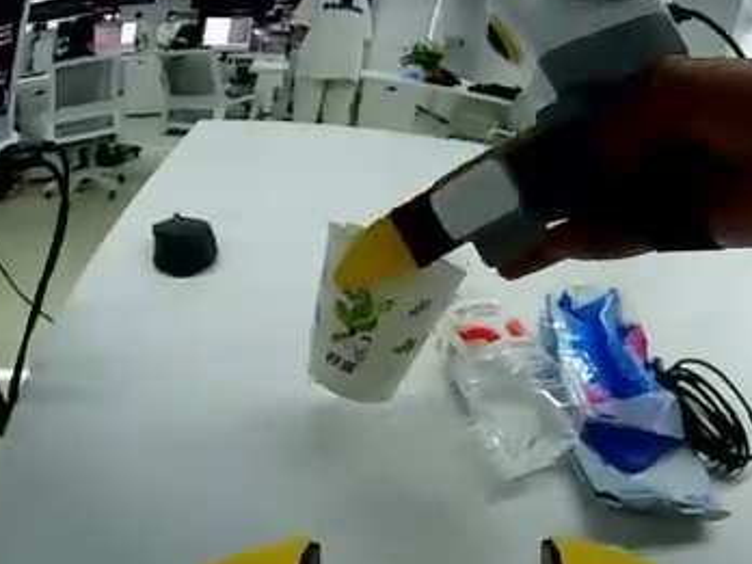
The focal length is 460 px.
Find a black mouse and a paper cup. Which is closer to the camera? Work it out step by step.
Black mouse: pixel (186, 247), depth ~ 35.9 cm
Paper cup: pixel (368, 336), depth ~ 22.0 cm
Comparison: 22.0 < 35.9
Closer: paper cup
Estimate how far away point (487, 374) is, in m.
0.29
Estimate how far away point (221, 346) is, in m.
0.30
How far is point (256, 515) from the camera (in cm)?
20.9
